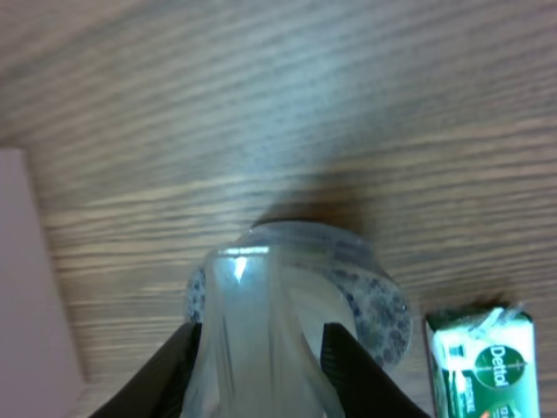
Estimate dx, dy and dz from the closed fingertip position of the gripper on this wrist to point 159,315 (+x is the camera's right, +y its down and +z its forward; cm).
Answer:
(-8.1, 4.2, 17.3)

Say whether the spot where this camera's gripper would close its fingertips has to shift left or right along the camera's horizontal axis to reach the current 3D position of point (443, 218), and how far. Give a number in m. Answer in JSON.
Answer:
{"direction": "right", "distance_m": 0.107}

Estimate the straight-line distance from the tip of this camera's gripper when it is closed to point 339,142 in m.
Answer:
0.165

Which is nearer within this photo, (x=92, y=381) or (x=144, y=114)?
(x=144, y=114)

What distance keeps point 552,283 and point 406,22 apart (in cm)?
18.3

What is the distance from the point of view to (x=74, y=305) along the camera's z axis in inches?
10.69

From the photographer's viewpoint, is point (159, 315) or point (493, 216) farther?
point (159, 315)

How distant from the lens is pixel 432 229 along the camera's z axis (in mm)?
240

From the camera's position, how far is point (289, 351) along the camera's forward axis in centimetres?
8.8

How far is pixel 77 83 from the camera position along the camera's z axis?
24.1cm

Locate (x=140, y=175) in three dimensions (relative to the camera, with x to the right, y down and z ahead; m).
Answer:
(-0.093, -0.022, 0.249)

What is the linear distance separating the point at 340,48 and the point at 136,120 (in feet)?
0.447

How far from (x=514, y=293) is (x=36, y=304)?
31.2cm

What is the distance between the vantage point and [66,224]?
260 mm

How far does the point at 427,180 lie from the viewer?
0.235 metres

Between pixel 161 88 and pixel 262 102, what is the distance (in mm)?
66

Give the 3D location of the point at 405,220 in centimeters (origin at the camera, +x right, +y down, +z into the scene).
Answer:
(7.9, 0.7, 24.1)

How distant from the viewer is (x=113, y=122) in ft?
0.799

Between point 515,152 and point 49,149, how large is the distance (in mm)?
299

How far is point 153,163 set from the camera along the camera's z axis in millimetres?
247

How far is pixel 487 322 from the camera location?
22.3 centimetres

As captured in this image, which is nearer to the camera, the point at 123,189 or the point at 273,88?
the point at 273,88

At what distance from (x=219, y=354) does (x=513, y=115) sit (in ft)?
0.725

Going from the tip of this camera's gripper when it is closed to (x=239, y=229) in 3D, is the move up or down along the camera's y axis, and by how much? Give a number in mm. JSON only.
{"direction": "up", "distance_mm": 21}

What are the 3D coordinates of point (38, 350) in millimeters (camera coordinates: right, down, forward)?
(-160, 94, 241)
